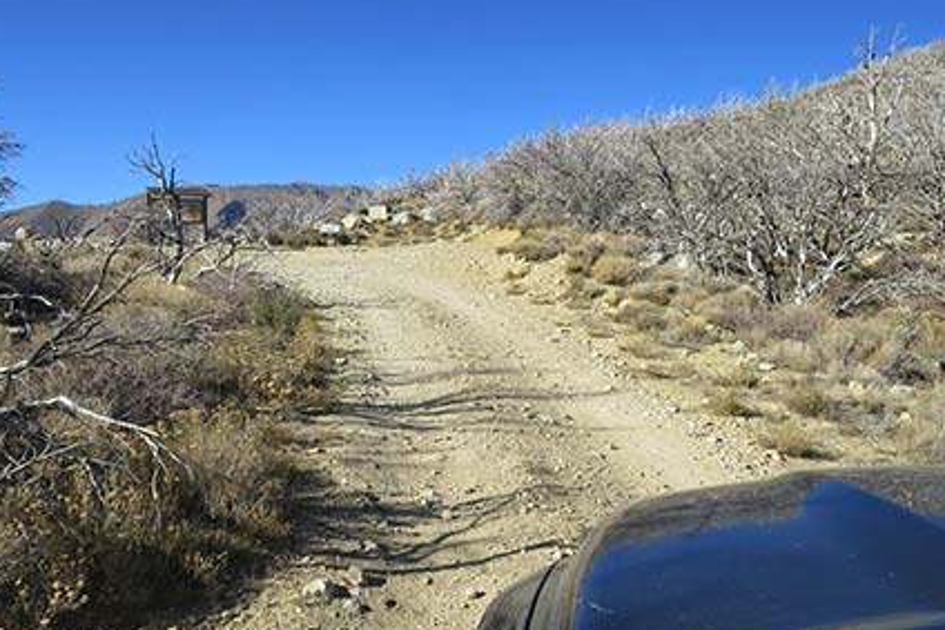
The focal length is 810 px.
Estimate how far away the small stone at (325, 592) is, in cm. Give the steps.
Edges: (302, 597), (347, 587)
Physical size ≈ 27.0 cm
Apparent size = √((347 - 302)² + (597 - 587)²) = 46 px
Depth = focal length · physical size / apparent size = 810 · 27.0 / 46 = 475.4 cm
